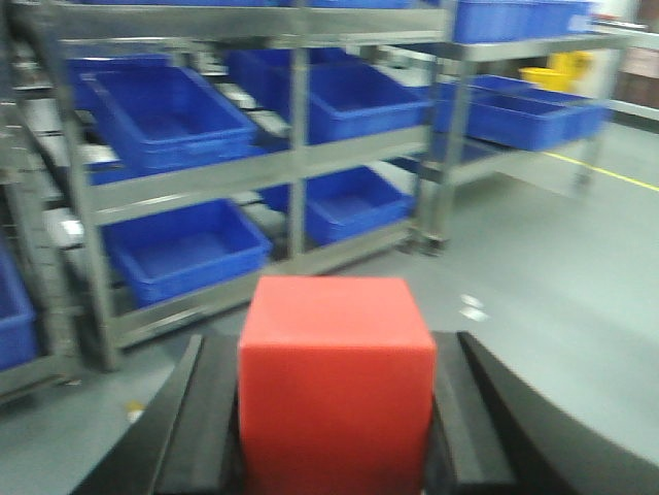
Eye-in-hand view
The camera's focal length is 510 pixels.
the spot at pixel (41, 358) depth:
1.3m
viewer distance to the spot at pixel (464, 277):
2.0m
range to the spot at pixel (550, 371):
1.6m
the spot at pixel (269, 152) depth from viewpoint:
1.5m
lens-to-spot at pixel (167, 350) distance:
1.5m
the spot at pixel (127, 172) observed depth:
1.3m
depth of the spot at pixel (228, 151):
1.4m
